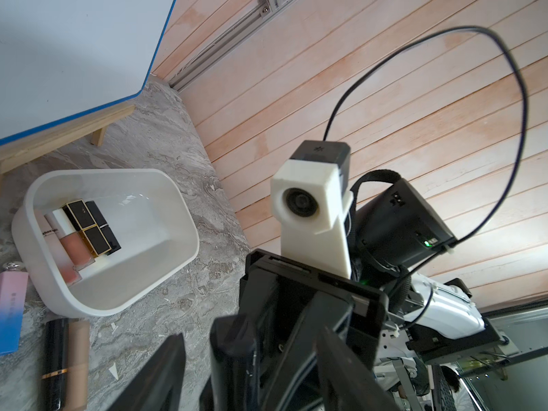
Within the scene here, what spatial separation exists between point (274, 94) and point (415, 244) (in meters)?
0.636

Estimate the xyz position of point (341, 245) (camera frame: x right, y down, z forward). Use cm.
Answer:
(3.8, 2.2, 13.8)

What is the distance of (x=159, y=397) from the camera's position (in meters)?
0.064

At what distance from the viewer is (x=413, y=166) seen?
2.301ft

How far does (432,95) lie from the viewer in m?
0.661

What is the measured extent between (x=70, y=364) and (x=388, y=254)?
325 mm

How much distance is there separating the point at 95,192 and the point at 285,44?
628mm

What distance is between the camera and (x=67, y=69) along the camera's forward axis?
8.00 inches

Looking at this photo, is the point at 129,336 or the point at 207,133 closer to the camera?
the point at 129,336

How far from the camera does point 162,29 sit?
1.095ft

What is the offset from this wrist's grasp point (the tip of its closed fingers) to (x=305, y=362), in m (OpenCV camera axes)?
(0.025, 0.021, 0.022)

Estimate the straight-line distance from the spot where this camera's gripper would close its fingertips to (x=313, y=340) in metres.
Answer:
0.045

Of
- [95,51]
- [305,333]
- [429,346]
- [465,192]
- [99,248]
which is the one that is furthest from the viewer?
[465,192]

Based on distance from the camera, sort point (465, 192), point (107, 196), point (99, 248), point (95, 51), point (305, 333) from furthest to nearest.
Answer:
point (465, 192)
point (107, 196)
point (99, 248)
point (95, 51)
point (305, 333)

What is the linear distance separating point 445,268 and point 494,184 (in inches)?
9.77

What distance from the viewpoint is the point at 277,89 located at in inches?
27.78

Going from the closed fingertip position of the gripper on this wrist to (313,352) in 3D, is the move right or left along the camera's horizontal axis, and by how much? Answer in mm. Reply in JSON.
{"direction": "right", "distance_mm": 29}

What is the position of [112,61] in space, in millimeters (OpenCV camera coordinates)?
(-196, -163, 262)

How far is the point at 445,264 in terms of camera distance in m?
0.734

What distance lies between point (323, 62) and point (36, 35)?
2.163 ft

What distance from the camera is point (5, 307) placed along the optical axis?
18.4 centimetres

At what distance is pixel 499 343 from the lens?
0.354m

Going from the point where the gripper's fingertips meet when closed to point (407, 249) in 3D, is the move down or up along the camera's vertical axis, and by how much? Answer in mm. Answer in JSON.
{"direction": "up", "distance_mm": 21}

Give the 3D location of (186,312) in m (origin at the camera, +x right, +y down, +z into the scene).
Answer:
(-0.163, 0.185, 0.406)

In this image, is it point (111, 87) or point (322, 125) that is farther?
point (322, 125)

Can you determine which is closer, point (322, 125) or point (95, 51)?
point (95, 51)

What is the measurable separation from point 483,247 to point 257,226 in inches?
25.94
